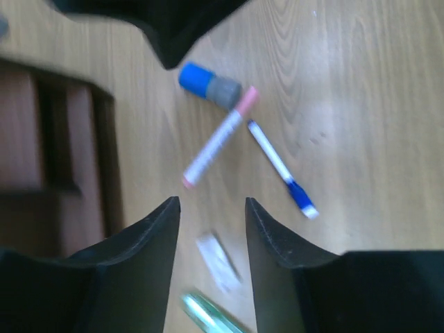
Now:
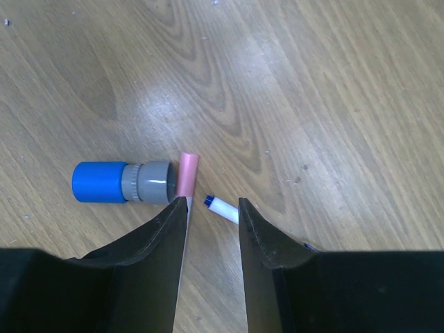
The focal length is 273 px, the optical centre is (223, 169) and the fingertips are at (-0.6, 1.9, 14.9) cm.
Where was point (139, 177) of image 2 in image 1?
[218, 87]
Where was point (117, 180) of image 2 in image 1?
[205, 84]
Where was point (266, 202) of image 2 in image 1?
[287, 146]
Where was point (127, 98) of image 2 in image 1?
[235, 42]
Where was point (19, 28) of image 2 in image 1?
out of view
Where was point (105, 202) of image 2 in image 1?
[194, 93]
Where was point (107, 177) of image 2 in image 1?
[200, 79]
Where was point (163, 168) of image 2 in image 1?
[235, 86]
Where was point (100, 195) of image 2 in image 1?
[193, 88]
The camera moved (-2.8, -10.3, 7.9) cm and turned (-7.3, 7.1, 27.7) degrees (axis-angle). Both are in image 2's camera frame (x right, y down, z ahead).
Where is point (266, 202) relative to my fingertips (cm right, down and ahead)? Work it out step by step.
Match in image 1: (287, 146)
Lens distortion: small
Corrected for the turn = (287, 146) rotated by (7.3, -7.1, -27.7) degrees = (228, 93)
Shift in y = 93 - 202 = -109 px
Pixels from centre = 93 - 169 = -76 px
Depth = (focal length * move down - pixels from centre * move ahead) / shift = (273 * (-10.3) - (-76) * 7.9) / (-109) = (-2811.9 - (-600.4)) / (-109) = -2211.5 / (-109) = 20.3 cm
Right of the camera = (x - centre x) * depth / focal length = (266 - 223) * 20.3 / 273 = 3.2 cm
Down from the camera = (y - centre y) * depth / focal length = (202 - 169) * 20.3 / 273 = 2.5 cm
From the fingertips = (right, down, depth) - fingertips = (3.2, 2.5, 20.3) - (-0.6, 1.9, 14.9) = (3.8, 0.6, 5.4) cm
Would the fingertips close on that exact spot? no
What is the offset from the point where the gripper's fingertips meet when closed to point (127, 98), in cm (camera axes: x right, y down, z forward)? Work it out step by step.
Match in image 1: (235, 42)
Lens distortion: small
Corrected for the turn = (235, 42) rotated by (7.3, -7.1, -27.7) degrees = (127, 14)
Shift in y = 14 - 98 = -84 px
Pixels from centre = 14 - 169 = -155 px
Depth = (focal length * move down - pixels from centre * move ahead) / shift = (273 * (-10.3) - (-155) * 7.9) / (-84) = (-2811.9 - (-1224.5)) / (-84) = -1587.4 / (-84) = 18.9 cm
Right of the camera = (x - centre x) * depth / focal length = (127 - 223) * 18.9 / 273 = -6.6 cm
Down from the camera = (y - centre y) * depth / focal length = (98 - 169) * 18.9 / 273 = -4.9 cm
From the fingertips = (right, down, depth) - fingertips = (-6.6, -4.9, 18.9) - (-0.6, 1.9, 14.9) = (-6.0, -6.8, 4.0) cm
Would the fingertips close on that exact spot? no
